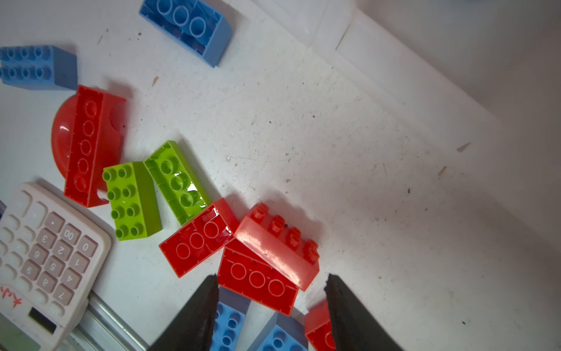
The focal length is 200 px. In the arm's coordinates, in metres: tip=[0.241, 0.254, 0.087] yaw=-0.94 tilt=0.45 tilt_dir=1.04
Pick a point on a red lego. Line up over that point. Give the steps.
Red lego: at (263, 233)
Where the gripper would land: (279, 246)
Gap right in the picture: about -0.011 m
Gap up in the picture: about 0.009 m
Picture right, in the arm's axes = (cos(yaw), sin(yaw)) = (cos(-0.94), sin(-0.94)) = (0.590, -0.808)
Picture up, in the arm's axes = (-sin(yaw), cos(yaw)) = (0.808, 0.590)
Move = gap right * picture right + gap up * picture up = -0.011 * (0.590, -0.808) + 0.009 * (0.808, 0.590) = (0.001, 0.014) m
New position = tip + move = (0.241, 0.254) + (0.001, 0.014) = (0.242, 0.268) m
Distance to move = sqrt(0.001^2 + 0.014^2) = 0.014 m
Lined up before moving (within 0.02 m)? 0.014 < 0.02, so yes
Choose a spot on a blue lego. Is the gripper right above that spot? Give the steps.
Blue lego: at (39, 67)
Where the gripper would land: (279, 246)
Gap right in the picture: about -0.215 m
Gap up in the picture: about 0.135 m
Picture right, in the arm's axes = (cos(yaw), sin(yaw)) = (cos(-0.94), sin(-0.94)) = (0.590, -0.808)
Picture up, in the arm's axes = (-sin(yaw), cos(yaw)) = (0.808, 0.590)
Move = gap right * picture right + gap up * picture up = -0.215 * (0.590, -0.808) + 0.135 * (0.808, 0.590) = (-0.018, 0.253) m
New position = tip + move = (0.241, 0.254) + (-0.018, 0.253) = (0.223, 0.507) m
Distance to move = sqrt((-0.018)^2 + 0.253^2) = 0.254 m
Lined up (within 0.02 m)? 0.254 >= 0.02, so no
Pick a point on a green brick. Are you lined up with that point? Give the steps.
Green brick: at (131, 193)
Where the gripper would land: (279, 246)
Gap right in the picture: about -0.130 m
Gap up in the picture: about 0.031 m
Picture right, in the arm's axes = (cos(yaw), sin(yaw)) = (cos(-0.94), sin(-0.94)) = (0.590, -0.808)
Picture up, in the arm's axes = (-sin(yaw), cos(yaw)) = (0.808, 0.590)
Move = gap right * picture right + gap up * picture up = -0.130 * (0.590, -0.808) + 0.031 * (0.808, 0.590) = (-0.052, 0.123) m
New position = tip + move = (0.241, 0.254) + (-0.052, 0.123) = (0.189, 0.377) m
Distance to move = sqrt((-0.052)^2 + 0.123^2) = 0.134 m
Lined up (within 0.02 m)? 0.134 >= 0.02, so no
